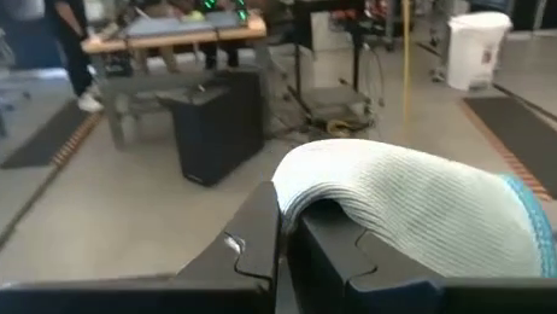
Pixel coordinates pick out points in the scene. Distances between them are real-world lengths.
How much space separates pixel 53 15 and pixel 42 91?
2080 mm

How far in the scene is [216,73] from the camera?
2.56m

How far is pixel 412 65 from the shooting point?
14.184 feet

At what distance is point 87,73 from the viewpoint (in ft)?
9.84

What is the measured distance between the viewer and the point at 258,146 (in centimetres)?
279.4

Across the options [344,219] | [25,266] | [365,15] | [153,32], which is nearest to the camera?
[344,219]

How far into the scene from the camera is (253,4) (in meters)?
2.88

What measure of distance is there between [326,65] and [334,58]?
0.972ft

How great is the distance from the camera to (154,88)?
104.76 inches

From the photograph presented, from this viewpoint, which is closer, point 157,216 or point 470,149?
point 157,216

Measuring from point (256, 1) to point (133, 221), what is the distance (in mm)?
1785

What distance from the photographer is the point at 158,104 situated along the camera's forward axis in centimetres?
301.3

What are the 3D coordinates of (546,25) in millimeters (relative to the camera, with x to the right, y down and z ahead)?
(3293, -1613, 4928)

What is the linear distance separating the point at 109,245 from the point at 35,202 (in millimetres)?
783

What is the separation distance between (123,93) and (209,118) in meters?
0.85

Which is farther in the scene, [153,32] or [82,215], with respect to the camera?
[153,32]

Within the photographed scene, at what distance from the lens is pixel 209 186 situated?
2.48 m

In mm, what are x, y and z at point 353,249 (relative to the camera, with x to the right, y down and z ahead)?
(13, 16, 70)

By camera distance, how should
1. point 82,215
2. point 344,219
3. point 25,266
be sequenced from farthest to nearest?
1. point 82,215
2. point 25,266
3. point 344,219

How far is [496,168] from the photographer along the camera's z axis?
2518 mm

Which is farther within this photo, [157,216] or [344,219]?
[157,216]

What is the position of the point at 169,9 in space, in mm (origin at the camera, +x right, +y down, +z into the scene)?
(-882, -1194, 3056)
